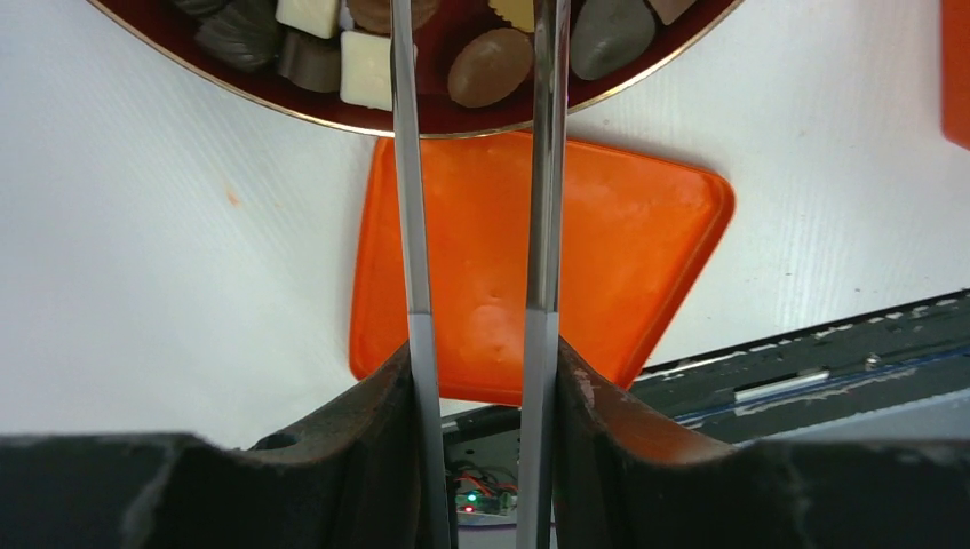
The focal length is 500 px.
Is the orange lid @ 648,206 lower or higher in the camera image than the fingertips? Higher.
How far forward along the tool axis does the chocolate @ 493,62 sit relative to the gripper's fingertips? Around 10.5cm.
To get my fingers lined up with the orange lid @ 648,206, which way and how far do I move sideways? Right 8.4cm.
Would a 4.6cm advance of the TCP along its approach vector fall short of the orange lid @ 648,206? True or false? True.
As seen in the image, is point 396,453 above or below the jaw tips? Below.
